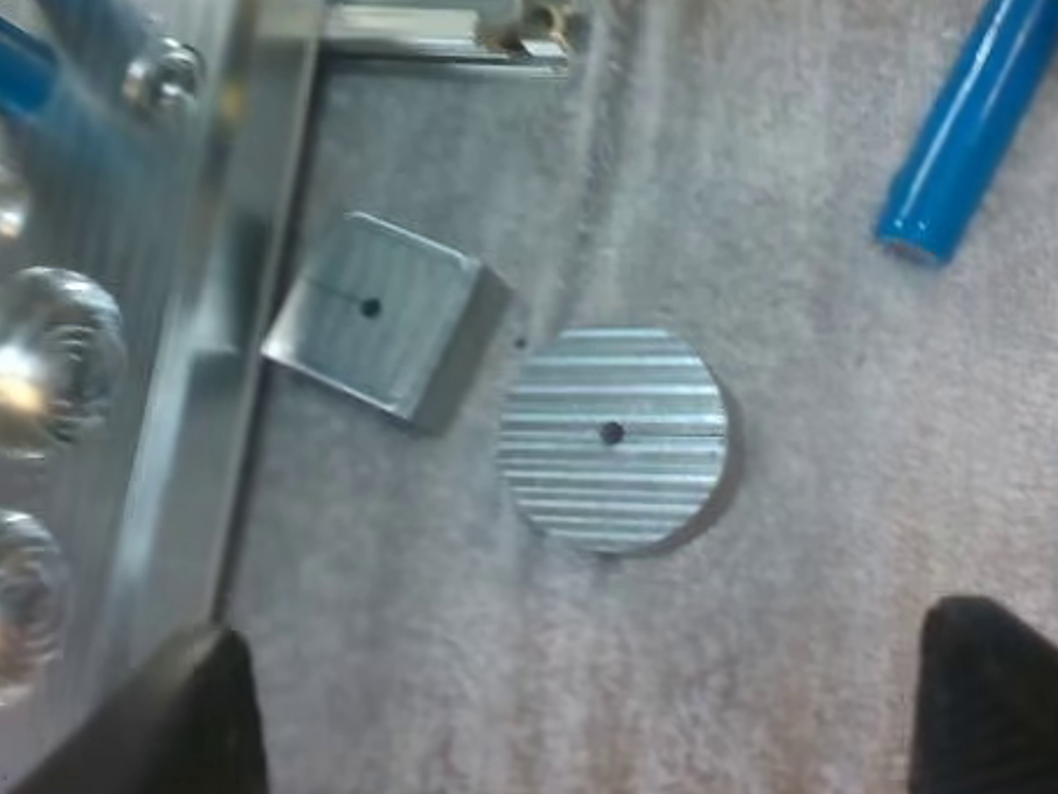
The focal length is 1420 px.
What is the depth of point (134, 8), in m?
0.322
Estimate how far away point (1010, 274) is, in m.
0.312
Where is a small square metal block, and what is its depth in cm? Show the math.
Location: (388, 314)
Edge pixels: (299, 273), (476, 362)
Apparent size = sqrt((476 - 299)^2 + (362 - 273)^2) = 198 px
True size ≈ 4.6 cm
Distance = focal length * true size / apparent size = 1420 * 4.6 / 198 = 33.0 cm
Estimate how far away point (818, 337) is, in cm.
32.0
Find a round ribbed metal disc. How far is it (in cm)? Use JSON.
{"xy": [615, 435], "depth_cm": 29.8}
